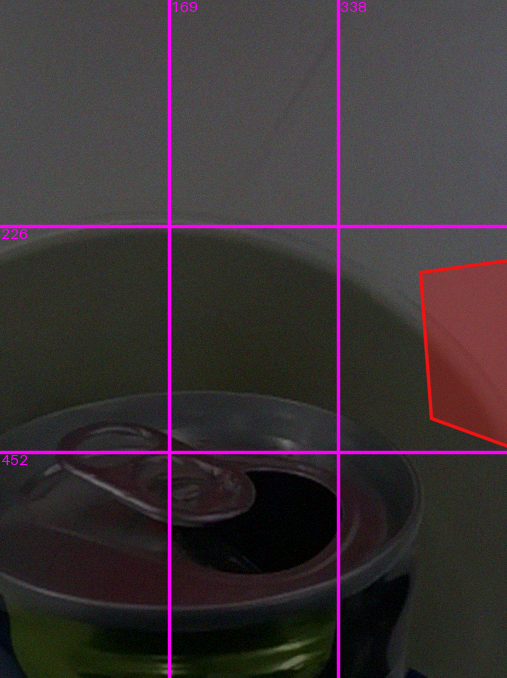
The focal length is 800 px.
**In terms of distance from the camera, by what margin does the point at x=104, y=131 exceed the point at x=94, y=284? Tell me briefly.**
About 26.3cm.

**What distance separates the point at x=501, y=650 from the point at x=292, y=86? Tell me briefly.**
Estimated: 39.7cm.

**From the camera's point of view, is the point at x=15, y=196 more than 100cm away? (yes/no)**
No

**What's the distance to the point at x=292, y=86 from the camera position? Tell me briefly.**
Depth: 52.1cm.

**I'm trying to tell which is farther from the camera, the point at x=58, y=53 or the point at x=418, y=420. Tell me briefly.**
The farther one is the point at x=58, y=53.

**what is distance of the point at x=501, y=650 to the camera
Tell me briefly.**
Its depth is about 20.9cm.

